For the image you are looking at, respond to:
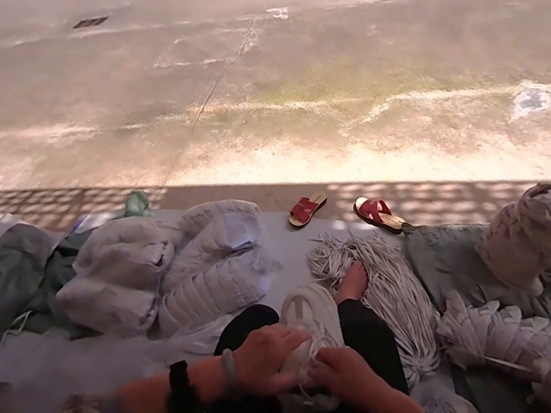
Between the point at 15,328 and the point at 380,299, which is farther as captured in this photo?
the point at 15,328

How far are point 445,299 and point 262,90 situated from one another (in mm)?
1841

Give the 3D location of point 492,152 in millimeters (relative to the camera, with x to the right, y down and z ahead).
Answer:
(1102, -272, 1482)

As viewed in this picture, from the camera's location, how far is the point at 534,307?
88.7 centimetres

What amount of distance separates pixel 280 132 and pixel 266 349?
1515 mm

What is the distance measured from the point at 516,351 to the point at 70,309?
51.17 inches

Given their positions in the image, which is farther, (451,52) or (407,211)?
(451,52)

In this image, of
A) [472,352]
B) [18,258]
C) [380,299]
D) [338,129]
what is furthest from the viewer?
[338,129]

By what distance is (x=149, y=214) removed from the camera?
1.356 m

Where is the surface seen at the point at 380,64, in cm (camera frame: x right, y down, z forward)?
(81.1, -110.1, 226.4)

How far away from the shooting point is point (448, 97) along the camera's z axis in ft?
6.206

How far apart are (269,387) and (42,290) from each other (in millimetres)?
1178

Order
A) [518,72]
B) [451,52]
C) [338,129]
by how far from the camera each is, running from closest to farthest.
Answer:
1. [338,129]
2. [518,72]
3. [451,52]

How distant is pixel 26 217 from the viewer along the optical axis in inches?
59.04

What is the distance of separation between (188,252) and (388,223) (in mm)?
792

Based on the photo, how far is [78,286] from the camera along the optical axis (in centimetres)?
96.4

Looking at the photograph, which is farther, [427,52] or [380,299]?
[427,52]

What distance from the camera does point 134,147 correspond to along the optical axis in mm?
1821

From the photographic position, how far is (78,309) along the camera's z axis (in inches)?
37.17

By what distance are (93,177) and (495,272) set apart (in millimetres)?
2003

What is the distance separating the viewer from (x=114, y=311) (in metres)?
0.918

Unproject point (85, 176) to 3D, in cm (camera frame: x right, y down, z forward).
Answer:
(-111.4, -17.4, 170.5)

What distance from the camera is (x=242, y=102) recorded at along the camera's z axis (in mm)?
2115
